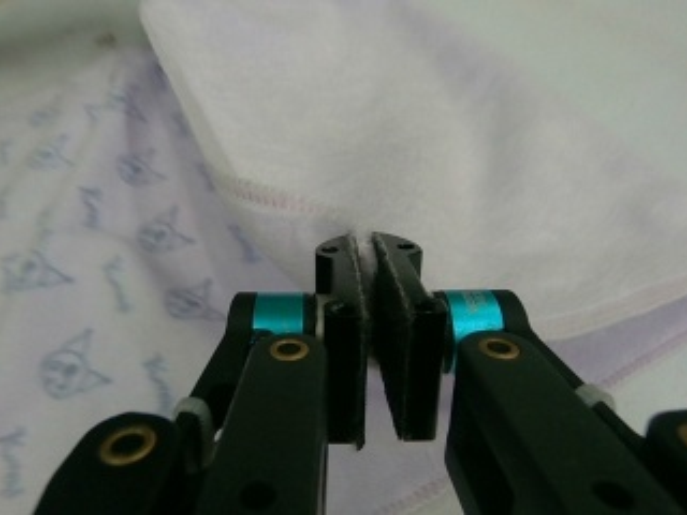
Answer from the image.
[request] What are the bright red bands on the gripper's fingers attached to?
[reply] The bands are teal rather than red, and they sit beside the black finger pads.
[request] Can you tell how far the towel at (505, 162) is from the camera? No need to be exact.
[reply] Its depth is about 21 cm.
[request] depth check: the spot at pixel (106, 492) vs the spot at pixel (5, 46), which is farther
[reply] The spot at pixel (5, 46) is further away.
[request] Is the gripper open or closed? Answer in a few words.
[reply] Nearly closed
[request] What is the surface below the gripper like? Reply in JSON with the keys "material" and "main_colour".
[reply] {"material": "fabric", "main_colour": "white"}
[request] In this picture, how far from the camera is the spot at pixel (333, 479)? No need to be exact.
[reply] That's 15 cm.
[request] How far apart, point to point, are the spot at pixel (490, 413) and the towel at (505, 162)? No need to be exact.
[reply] That's roughly 17 cm.
